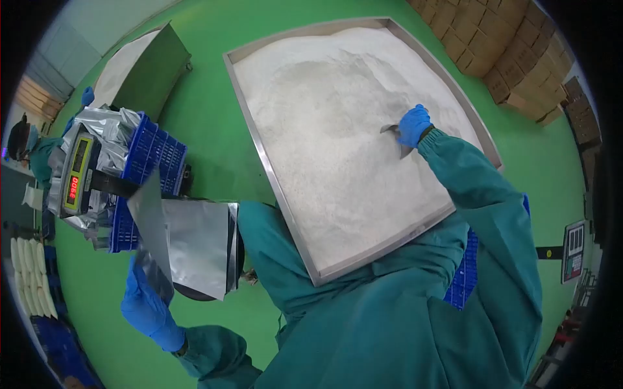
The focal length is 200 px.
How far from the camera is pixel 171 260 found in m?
0.462

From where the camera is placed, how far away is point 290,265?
0.427 m

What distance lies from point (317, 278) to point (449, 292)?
0.644 m

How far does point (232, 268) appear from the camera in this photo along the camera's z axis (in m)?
0.480

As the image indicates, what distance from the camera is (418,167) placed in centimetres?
54.2

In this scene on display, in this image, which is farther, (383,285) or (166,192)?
(166,192)

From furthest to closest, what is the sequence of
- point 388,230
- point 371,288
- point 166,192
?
1. point 166,192
2. point 388,230
3. point 371,288

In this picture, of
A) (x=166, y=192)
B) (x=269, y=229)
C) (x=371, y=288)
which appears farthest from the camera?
(x=166, y=192)

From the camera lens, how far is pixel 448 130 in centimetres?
47.4

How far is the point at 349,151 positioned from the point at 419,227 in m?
0.266

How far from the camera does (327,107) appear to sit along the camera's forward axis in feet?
1.768

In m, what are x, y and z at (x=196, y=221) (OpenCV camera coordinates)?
(-0.283, 0.060, 0.473)

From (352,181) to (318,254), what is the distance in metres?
0.205

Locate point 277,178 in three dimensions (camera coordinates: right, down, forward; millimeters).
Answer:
(-60, -46, 459)

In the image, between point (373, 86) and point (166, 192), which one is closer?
point (373, 86)

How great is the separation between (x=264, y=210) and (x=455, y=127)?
0.623 m

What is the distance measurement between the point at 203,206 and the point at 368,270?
447 mm

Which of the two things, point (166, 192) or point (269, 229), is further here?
point (166, 192)

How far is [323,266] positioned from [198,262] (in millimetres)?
328

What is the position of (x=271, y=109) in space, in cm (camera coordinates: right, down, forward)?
(-9.0, -24.8, 51.2)

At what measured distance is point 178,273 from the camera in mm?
453

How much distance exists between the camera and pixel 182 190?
1.025 m

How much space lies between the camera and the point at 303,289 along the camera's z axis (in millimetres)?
435
